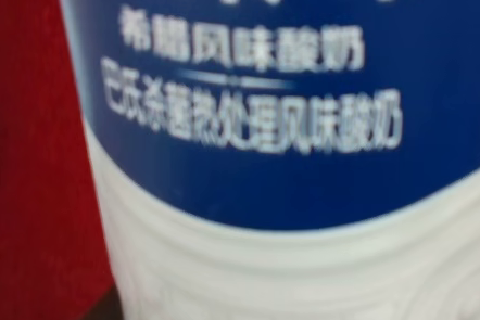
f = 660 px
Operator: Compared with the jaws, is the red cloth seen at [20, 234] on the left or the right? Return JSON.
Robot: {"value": "left"}
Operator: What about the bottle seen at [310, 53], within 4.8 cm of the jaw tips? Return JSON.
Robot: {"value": false}
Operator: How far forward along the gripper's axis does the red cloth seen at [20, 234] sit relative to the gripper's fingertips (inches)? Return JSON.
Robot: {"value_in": 9.1}
